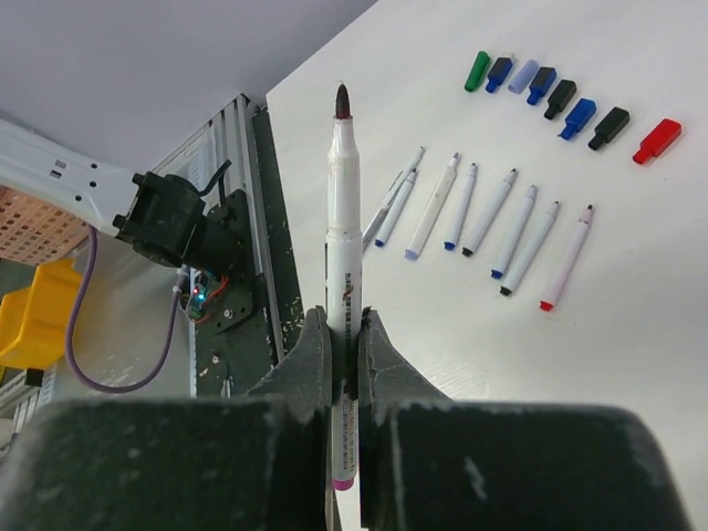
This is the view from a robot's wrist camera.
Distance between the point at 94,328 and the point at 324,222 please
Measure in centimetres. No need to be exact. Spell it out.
Forty-six centimetres
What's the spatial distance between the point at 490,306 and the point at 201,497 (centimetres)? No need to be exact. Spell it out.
Thirty-three centimetres
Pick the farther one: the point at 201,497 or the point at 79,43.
The point at 79,43
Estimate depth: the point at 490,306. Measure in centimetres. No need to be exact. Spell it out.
Thirty-four centimetres
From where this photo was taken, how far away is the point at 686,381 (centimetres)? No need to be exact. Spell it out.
Twenty-five centimetres
